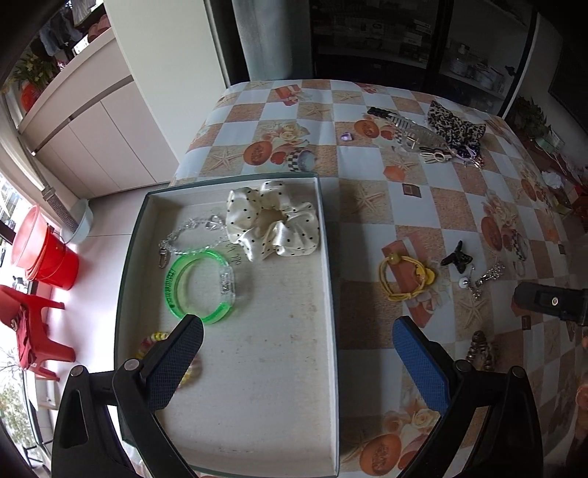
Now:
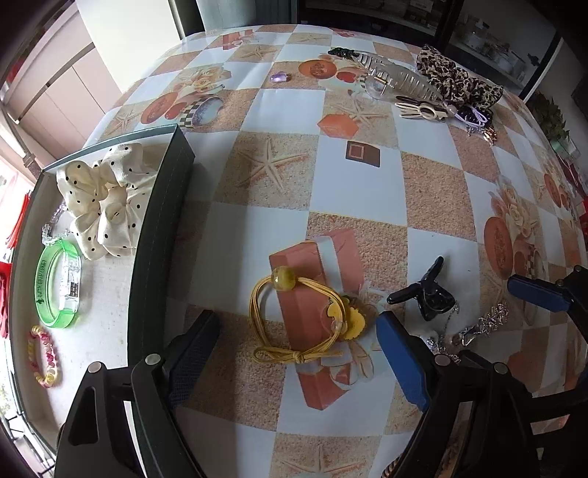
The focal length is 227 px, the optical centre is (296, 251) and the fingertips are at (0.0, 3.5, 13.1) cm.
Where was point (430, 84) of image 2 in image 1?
[438, 134]
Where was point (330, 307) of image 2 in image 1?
[417, 270]
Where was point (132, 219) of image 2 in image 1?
[301, 231]
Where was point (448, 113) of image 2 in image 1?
[451, 154]
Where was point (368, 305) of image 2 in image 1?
[432, 268]
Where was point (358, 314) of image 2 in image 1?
[431, 271]
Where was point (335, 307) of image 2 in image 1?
[420, 269]
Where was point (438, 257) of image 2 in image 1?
[459, 241]
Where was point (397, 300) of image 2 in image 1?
[444, 264]
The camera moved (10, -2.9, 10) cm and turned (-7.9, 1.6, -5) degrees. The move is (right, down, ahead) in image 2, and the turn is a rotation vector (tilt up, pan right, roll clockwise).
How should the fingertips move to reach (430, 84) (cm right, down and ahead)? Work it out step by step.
Same point in image 1: (438, 134)
Lens distortion: too large to triangulate
Estimated depth ≈ 16.2 cm
Right of the camera ≈ 14.4 cm
Down from the camera ≈ -18.0 cm
From the fingertips = (right, down, depth) - fingertips = (14.4, -18.0, 16.2) - (0.0, 3.5, 13.1) = (14.4, -21.5, 3.1) cm
Between the fingers? no
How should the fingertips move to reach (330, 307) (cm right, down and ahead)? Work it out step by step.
Same point in image 1: (417, 270)
Lens distortion: too large to triangulate
Estimated depth ≈ 11.5 cm
Right of the camera = (x - centre x) × depth / focal length = (330 - 296) × 11.5 / 227 = 1.7 cm
Down from the camera = (y - centre y) × depth / focal length = (307 - 251) × 11.5 / 227 = 2.8 cm
From the fingertips = (right, down, depth) - fingertips = (1.7, 2.8, 11.5) - (0.0, 3.5, 13.1) = (1.7, -0.7, -1.6) cm
Between the fingers? yes
